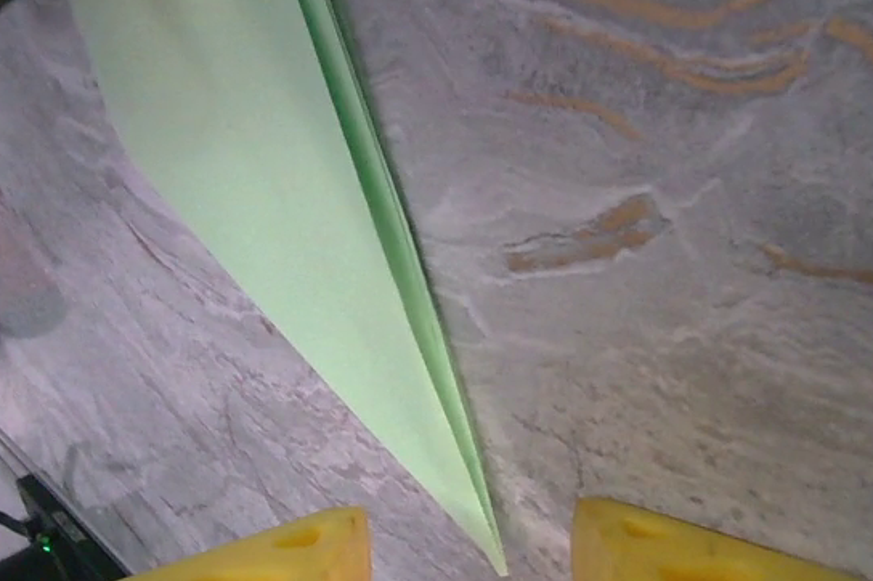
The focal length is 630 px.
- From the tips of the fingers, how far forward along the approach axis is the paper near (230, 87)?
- about 5.6 centimetres
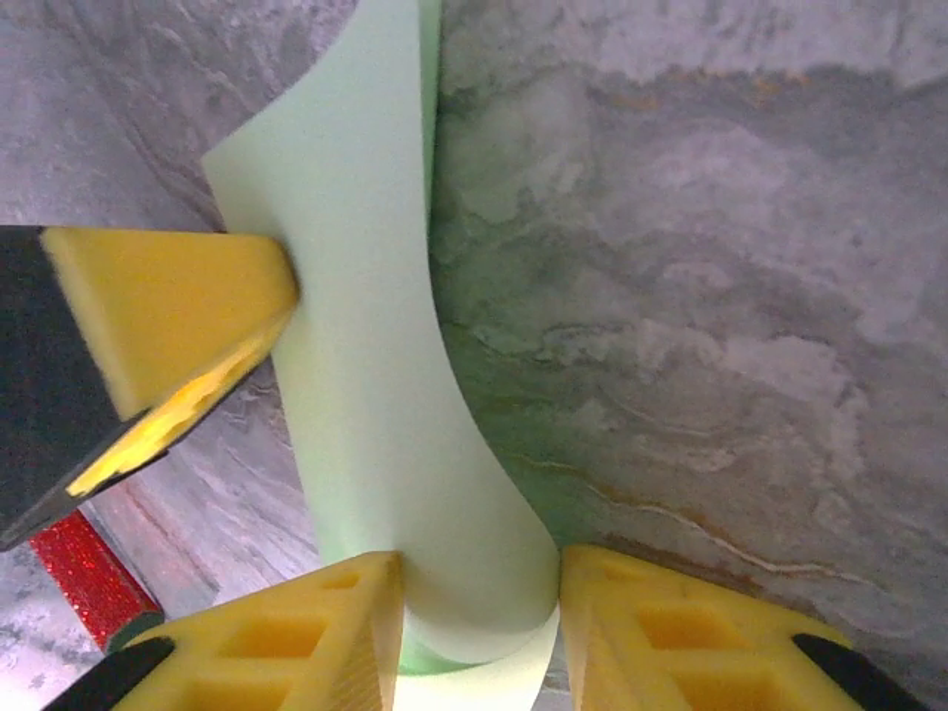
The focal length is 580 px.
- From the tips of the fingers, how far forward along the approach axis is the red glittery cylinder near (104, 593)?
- about 21.7 centimetres
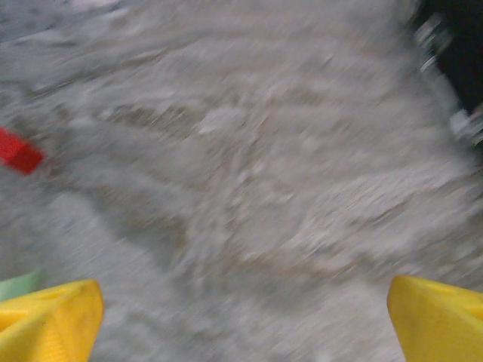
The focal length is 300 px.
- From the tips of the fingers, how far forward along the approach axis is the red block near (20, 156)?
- about 23.4 centimetres
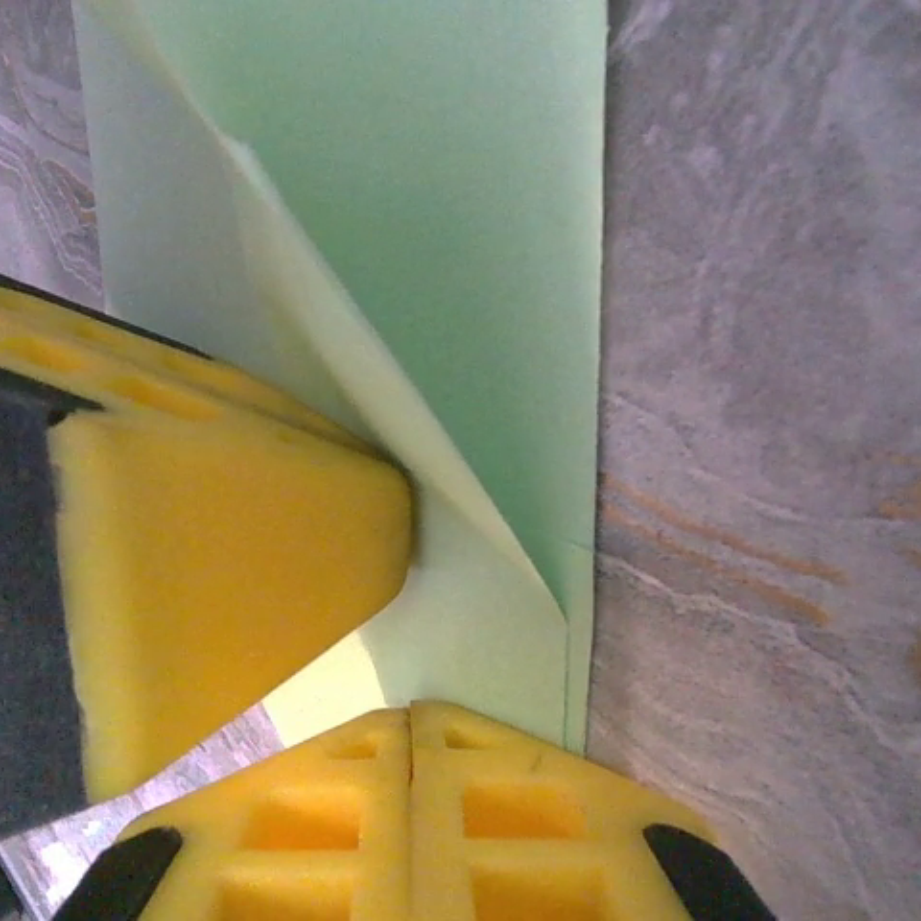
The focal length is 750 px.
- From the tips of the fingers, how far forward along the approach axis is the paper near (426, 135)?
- about 1.0 centimetres
